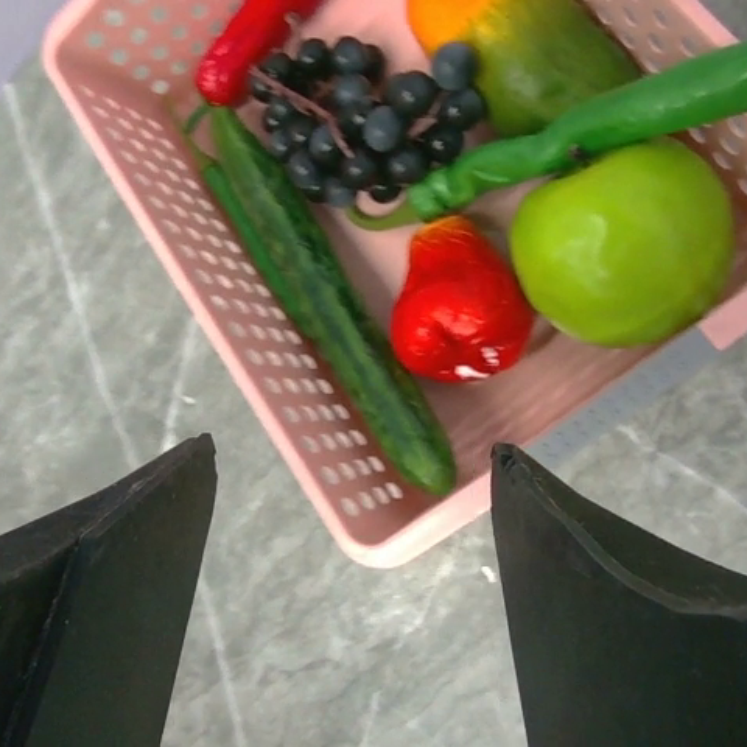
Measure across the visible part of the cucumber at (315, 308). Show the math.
Actual size ≈ 3.2 cm
Opposite edges: (295, 321), (351, 288)
Size in pixels = √((351 - 295)² + (321 - 288)²) = 65 px
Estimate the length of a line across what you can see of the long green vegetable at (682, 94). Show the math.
Actual size ≈ 1.9 cm
Opposite edges: (674, 67), (693, 126)
Size in pixels = √((693 - 674)² + (126 - 67)²) = 62 px
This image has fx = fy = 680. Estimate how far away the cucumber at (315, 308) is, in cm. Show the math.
Depth = focal length × actual size / size in pixels = 680 × 3.2 / 65 = 33.5 cm
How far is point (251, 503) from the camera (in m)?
0.36
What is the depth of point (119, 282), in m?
0.40
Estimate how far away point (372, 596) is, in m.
0.33
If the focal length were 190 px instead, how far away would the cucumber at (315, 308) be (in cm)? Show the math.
Depth = focal length × actual size / size in pixels = 190 × 3.2 / 65 = 9.4 cm
